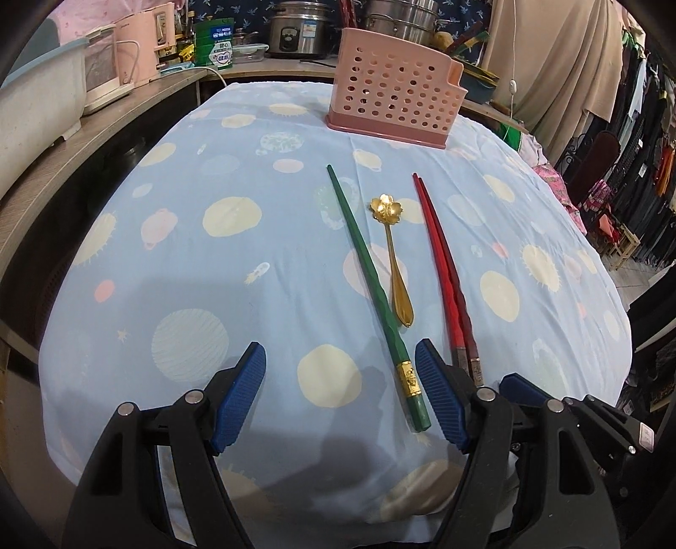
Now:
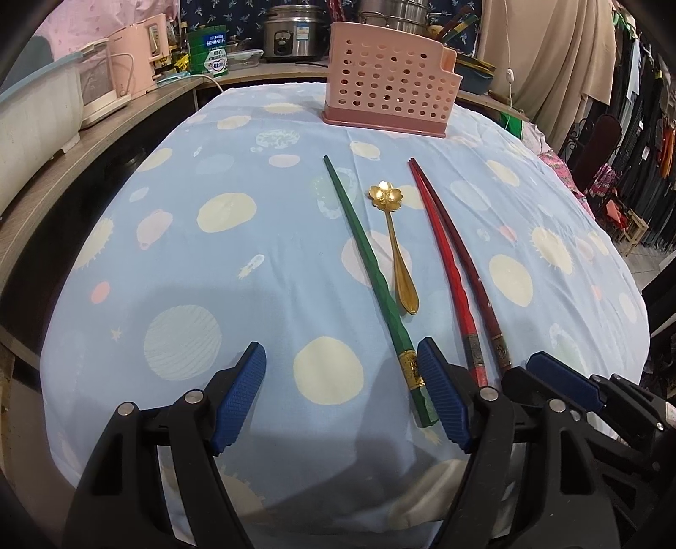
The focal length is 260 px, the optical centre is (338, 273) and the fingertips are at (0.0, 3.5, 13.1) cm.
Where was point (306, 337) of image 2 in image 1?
[309, 344]
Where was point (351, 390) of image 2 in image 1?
[350, 395]
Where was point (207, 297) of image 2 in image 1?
[214, 302]
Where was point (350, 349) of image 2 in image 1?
[350, 357]
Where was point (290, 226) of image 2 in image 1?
[294, 235]
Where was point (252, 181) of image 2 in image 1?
[256, 185]
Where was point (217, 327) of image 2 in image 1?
[224, 333]
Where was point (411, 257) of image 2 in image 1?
[407, 271]
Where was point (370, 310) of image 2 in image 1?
[369, 321]
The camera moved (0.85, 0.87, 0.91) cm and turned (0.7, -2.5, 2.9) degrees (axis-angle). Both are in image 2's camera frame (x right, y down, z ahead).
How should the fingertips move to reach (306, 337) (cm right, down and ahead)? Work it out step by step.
In image 1: (309, 344)
Lens distortion: small
Corrected for the turn = (309, 344) rotated by (-0.7, 2.5, -2.9) degrees = (324, 348)
Shift in x = 324 − 306 = 18 px
Pixels from centre = 324 − 338 = -14 px
Depth = (focal length × move right − pixels from centre × move ahead) / shift = (260 × 0.85 − (-14) × 0.91) / 18 = (221 − (-12.74)) / 18 = 233.74 / 18 = 13.0 cm
Right of the camera = (x − centre x) × depth / focal length = (306 − 338) × 13.0 / 260 = -1.6 cm
Down from the camera = (y − centre y) × depth / focal length = (337 − 273) × 13.0 / 260 = 3.2 cm
Offset = (right, down, depth) − fingertips = (-1.6, 3.2, 13.0) − (0.0, 3.5, 13.1) = (-1.6, -0.3, -0.1) cm
Between the fingers? yes
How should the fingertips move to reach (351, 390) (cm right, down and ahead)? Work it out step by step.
In image 1: (350, 395)
Lens distortion: small
Corrected for the turn = (350, 395) rotated by (-0.7, 2.5, -2.9) degrees = (368, 398)
Shift in x = 368 − 351 = 17 px
Pixels from centre = 368 − 338 = 30 px
Depth = (focal length × move right − pixels from centre × move ahead) / shift = (260 × 0.85 − 30 × 0.91) / 17 = (221 − 27.3) / 17 = 193.7 / 17 = 11.4 cm
Right of the camera ≈ 0.6 cm
Down from the camera ≈ 5.5 cm
Offset = (right, down, depth) − fingertips = (0.6, 5.5, 11.4) − (0.0, 3.5, 13.1) = (0.6, 2.0, -1.7) cm
Between the fingers? maybe
